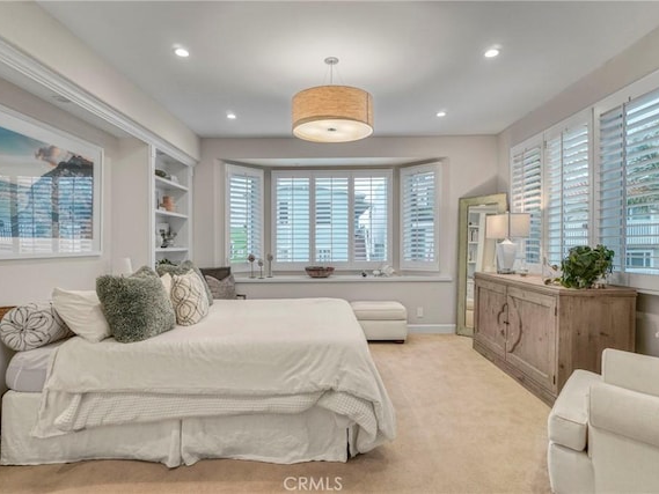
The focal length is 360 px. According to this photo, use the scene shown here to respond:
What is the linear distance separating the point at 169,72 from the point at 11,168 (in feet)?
4.56

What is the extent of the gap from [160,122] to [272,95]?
1.25 metres

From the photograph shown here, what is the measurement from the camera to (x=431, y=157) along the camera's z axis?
198 inches

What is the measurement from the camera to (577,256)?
2681 mm

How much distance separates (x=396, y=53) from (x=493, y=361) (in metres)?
3.12

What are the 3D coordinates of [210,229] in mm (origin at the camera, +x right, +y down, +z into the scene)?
(-1662, -243, 5060)

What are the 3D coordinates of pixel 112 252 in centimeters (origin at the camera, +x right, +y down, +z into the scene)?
(-218, 6, 368)

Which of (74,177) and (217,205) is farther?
(217,205)

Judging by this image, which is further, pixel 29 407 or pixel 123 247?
pixel 123 247

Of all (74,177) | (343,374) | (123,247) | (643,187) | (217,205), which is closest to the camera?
(343,374)

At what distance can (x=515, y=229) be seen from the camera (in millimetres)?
3817

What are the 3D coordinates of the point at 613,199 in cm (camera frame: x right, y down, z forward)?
(221, -37, 275)

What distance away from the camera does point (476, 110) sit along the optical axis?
3985 mm

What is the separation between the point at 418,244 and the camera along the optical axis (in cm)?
526

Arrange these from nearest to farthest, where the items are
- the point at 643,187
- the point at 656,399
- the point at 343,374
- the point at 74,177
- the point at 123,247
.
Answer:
the point at 656,399
the point at 343,374
the point at 643,187
the point at 74,177
the point at 123,247

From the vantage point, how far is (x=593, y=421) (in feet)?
5.04

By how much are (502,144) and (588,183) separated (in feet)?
6.34

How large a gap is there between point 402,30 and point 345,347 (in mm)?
2141

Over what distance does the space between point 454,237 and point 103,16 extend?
434 centimetres

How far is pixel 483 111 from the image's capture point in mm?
4018

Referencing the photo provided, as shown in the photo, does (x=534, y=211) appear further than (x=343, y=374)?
Yes

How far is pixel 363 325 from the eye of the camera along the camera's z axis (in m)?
4.53

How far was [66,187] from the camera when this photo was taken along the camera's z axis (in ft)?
9.92
